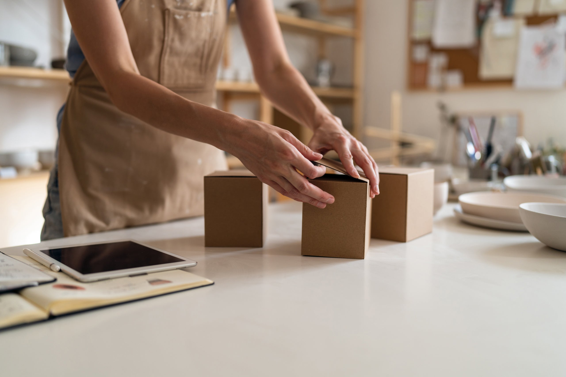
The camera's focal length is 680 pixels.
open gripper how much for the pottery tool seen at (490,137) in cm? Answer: about 1.4 cm
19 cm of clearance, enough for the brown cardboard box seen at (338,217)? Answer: yes
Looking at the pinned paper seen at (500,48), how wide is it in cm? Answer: about 16.0 cm
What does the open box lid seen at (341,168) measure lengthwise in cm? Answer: about 8.8 cm
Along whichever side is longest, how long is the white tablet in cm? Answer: about 21.8 cm
